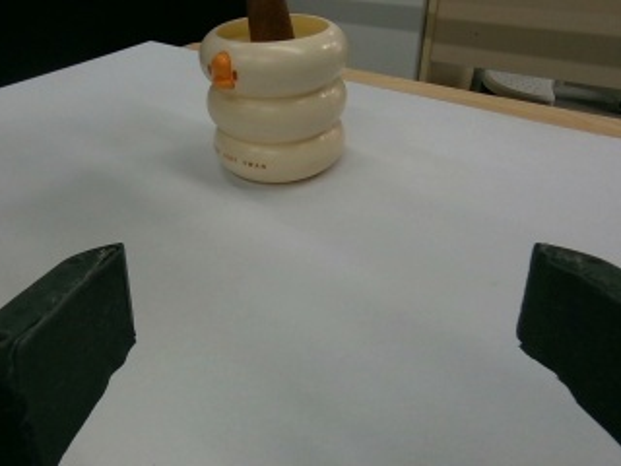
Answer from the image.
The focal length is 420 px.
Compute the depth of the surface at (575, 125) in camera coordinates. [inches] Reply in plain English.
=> The distance between the camera and the surface at (575, 125) comes out to 15.8in.
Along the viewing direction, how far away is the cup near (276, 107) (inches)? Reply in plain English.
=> The cup near (276, 107) has a depth from the camera of 10.9in.
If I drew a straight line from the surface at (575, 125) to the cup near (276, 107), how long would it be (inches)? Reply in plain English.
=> The distance of the surface at (575, 125) from the cup near (276, 107) is about 11.6in.
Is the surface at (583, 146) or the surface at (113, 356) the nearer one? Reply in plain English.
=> From the camera's viewpoint, the closer of the surface at (583, 146) and the surface at (113, 356) is the surface at (113, 356).
